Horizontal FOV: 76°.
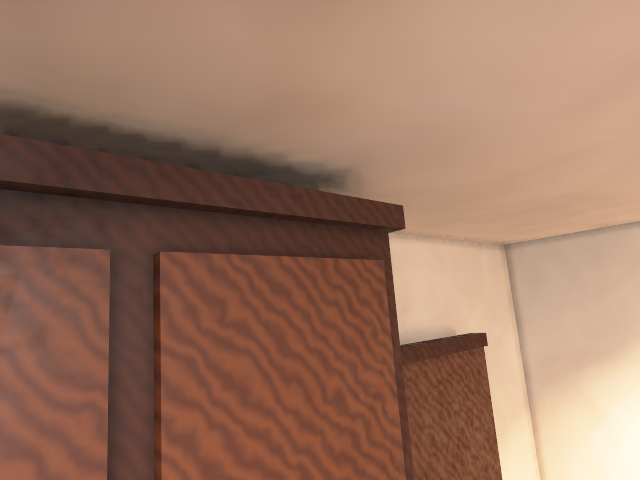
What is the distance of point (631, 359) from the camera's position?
2.045 metres

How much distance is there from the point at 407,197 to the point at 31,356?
1.029m

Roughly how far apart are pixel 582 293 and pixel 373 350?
1857 millimetres

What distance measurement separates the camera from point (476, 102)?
0.700m

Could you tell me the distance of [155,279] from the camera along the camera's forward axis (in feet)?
2.098

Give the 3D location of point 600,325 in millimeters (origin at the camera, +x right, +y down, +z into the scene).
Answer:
(1461, 445, 2152)

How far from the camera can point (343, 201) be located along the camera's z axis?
903 mm

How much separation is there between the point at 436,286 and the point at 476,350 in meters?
0.338

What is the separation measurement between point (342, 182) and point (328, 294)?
357mm

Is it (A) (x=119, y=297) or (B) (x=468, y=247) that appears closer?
(A) (x=119, y=297)

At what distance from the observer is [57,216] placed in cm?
57.8

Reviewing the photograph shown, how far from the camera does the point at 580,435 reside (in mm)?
2192

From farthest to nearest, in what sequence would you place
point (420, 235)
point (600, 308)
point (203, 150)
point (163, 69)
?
point (600, 308), point (420, 235), point (203, 150), point (163, 69)

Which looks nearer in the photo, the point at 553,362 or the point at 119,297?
the point at 119,297

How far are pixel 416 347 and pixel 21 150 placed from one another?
140.4cm

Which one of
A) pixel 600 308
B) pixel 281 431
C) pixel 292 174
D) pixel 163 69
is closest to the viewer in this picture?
pixel 163 69

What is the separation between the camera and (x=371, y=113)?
711mm

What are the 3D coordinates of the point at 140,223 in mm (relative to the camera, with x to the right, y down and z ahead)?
(-282, -26, 650)

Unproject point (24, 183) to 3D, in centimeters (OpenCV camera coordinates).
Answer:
(-37.7, -7.2, 52.8)

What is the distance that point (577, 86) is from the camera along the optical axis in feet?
2.206

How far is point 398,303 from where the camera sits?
1800mm

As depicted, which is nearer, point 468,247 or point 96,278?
point 96,278

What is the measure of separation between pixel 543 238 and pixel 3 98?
8.248ft
